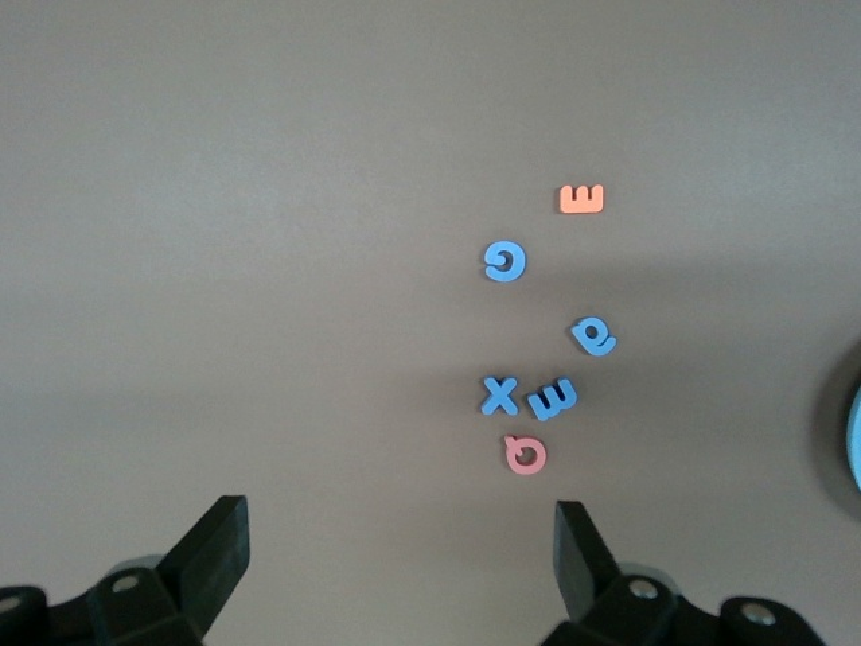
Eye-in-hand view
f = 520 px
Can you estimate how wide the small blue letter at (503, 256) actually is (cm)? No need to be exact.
3
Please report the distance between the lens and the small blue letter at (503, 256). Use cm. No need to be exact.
41
